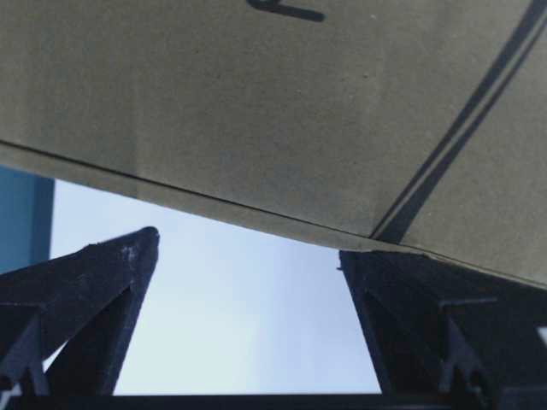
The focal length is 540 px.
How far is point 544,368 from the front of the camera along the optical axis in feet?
0.243

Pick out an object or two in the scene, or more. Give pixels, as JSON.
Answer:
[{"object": "box", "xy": [257, 102]}]
